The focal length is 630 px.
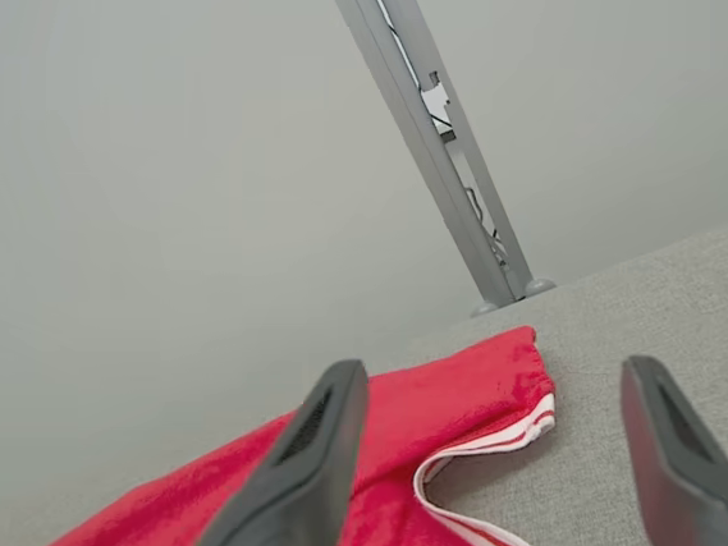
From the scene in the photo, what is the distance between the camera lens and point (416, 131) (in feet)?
2.208

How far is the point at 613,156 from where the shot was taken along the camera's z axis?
2.109 feet

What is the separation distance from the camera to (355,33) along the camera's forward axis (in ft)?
2.107

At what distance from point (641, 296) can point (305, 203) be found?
442mm

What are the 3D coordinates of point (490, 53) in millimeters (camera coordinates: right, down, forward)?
(126, -219, 630)

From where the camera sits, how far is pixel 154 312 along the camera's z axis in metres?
0.810

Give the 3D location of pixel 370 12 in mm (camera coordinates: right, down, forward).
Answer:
(9, -251, 635)

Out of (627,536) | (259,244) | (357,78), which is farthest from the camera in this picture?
(259,244)

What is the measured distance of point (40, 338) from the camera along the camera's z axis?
85.4cm

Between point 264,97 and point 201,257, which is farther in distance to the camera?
point 201,257

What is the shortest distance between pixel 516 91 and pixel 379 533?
507mm

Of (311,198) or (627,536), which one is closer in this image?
(627,536)

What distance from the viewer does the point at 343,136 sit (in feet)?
2.249

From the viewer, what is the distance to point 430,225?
2.324 ft

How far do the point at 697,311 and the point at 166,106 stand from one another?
22.69 inches

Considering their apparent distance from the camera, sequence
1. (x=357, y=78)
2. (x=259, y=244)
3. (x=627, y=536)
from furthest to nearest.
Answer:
(x=259, y=244)
(x=357, y=78)
(x=627, y=536)

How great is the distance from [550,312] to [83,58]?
55.2cm

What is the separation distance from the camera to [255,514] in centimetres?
7.6

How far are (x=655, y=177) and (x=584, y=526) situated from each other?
520 mm

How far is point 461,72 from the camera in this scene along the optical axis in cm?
64.4

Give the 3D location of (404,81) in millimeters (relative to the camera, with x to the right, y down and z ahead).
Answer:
(43, -194, 655)

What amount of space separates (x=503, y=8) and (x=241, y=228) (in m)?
0.364

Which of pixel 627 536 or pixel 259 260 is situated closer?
pixel 627 536
